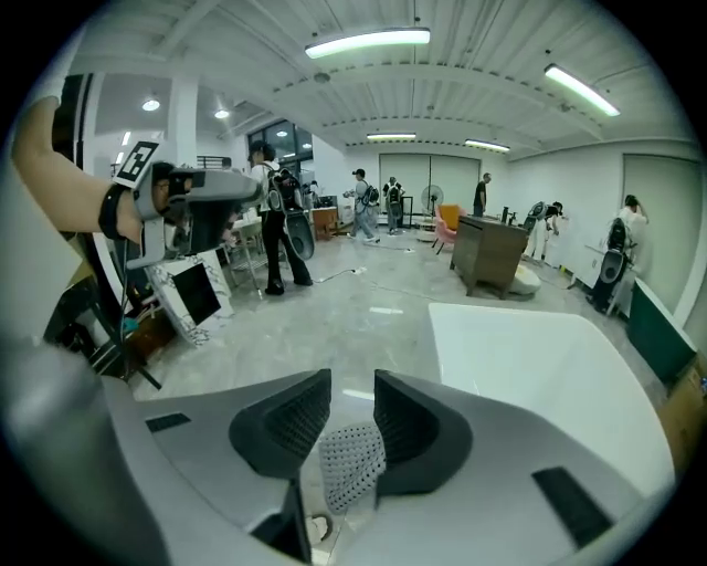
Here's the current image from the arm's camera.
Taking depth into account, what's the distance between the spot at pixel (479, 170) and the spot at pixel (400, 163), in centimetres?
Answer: 267.1 cm
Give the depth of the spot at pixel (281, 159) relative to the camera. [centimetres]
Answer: 520.4 cm
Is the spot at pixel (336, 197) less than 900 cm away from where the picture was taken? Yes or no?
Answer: yes
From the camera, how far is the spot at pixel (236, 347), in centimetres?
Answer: 101.8 cm
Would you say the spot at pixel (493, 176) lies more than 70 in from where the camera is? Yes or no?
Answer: yes
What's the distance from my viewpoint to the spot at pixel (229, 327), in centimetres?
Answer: 120.0 cm
